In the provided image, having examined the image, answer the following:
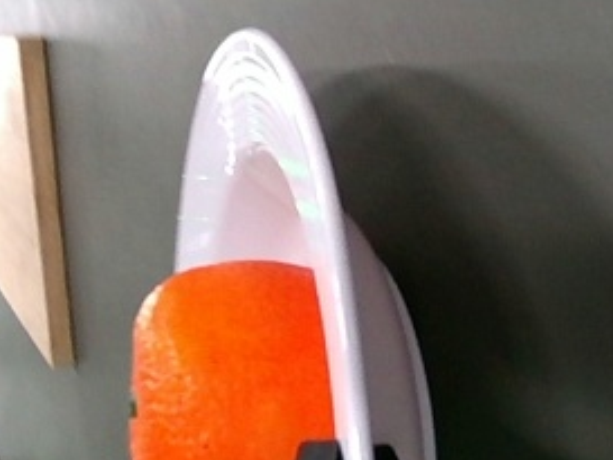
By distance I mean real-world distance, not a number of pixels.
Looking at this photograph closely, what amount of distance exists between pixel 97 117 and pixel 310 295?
0.331m

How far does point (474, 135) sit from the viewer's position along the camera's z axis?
19.7 cm

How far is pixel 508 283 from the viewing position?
19.2cm

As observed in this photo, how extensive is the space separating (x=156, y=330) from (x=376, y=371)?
0.057 meters

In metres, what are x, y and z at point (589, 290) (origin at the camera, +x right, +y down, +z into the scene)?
(0.057, 0.012, 0.170)

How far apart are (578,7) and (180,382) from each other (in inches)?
4.49

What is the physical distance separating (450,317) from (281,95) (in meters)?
0.073

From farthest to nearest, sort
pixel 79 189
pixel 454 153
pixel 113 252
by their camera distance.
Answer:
pixel 79 189, pixel 113 252, pixel 454 153

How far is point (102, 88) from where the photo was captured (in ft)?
1.581

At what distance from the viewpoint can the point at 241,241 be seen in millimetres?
256

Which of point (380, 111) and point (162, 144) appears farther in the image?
point (162, 144)

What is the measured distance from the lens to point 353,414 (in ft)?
0.467

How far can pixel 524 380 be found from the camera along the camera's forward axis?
0.628ft

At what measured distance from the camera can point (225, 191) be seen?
247mm

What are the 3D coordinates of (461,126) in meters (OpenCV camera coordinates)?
(0.036, -0.024, 0.201)

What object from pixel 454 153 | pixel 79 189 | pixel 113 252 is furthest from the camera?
pixel 79 189

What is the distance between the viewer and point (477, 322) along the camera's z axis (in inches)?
8.04

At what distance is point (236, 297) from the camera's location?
0.201 m

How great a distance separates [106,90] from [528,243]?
0.340 metres

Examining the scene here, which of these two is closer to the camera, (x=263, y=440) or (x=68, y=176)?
(x=263, y=440)

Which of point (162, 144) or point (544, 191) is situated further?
point (162, 144)

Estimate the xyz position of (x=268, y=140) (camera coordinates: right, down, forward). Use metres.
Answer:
(-0.009, -0.021, 0.208)

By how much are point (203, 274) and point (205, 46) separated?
153 millimetres
